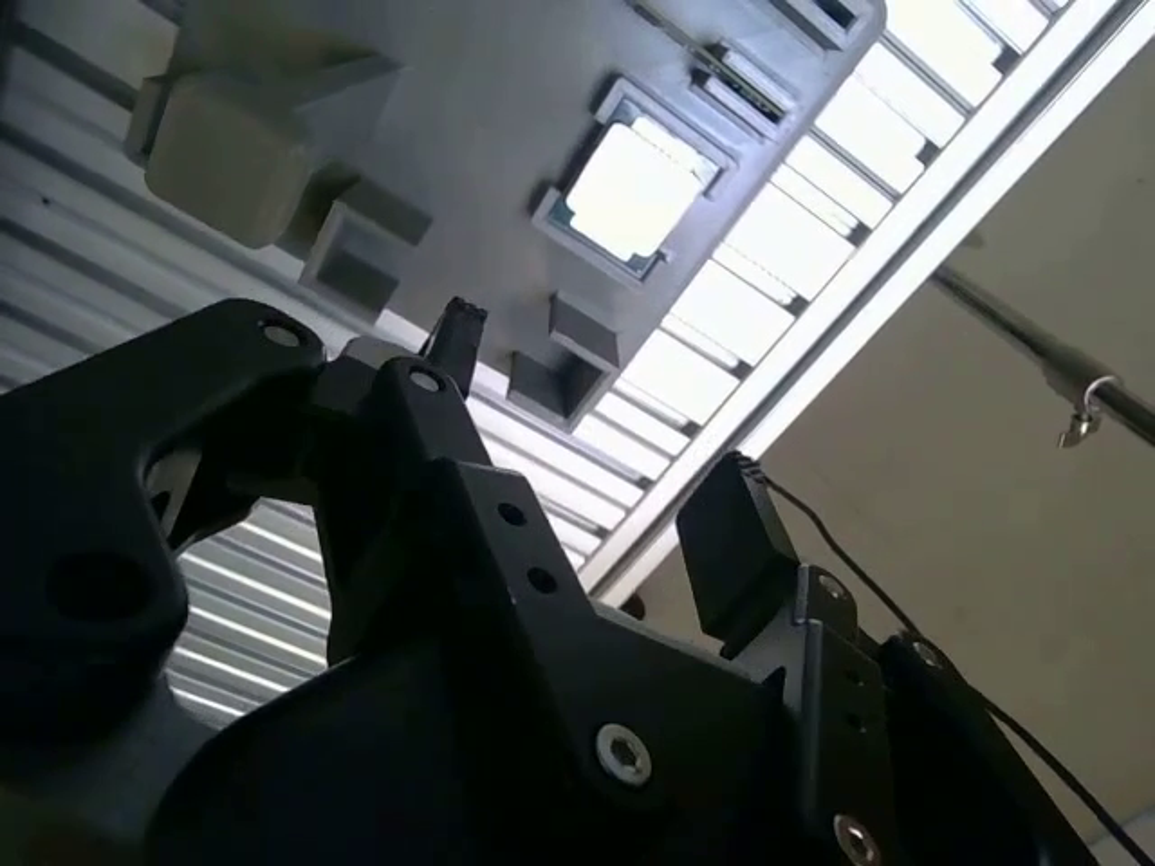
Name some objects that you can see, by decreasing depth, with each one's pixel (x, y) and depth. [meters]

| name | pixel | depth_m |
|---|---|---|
| dark metal rod | [1069, 370] | 0.465 |
| gray plastic block | [556, 397] | 0.318 |
| gray plastic block | [571, 327] | 0.296 |
| gray fixture plate | [493, 105] | 0.275 |

